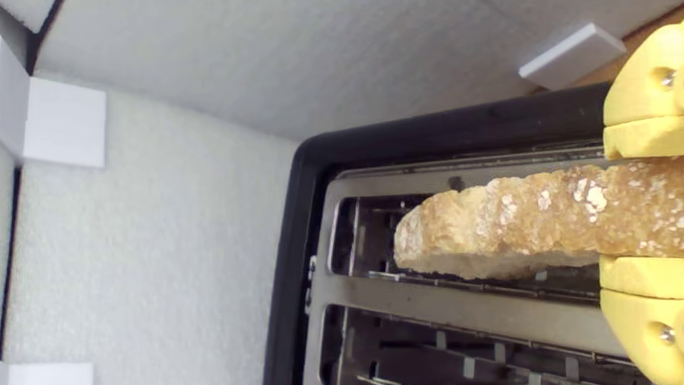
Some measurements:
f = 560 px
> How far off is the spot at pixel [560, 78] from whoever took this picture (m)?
0.604 metres
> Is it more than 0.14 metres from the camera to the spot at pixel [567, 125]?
yes
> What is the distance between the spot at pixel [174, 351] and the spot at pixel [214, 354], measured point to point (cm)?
3.7 centimetres
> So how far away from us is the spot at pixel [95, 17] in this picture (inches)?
18.1 inches
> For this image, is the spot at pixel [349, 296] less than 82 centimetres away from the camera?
yes
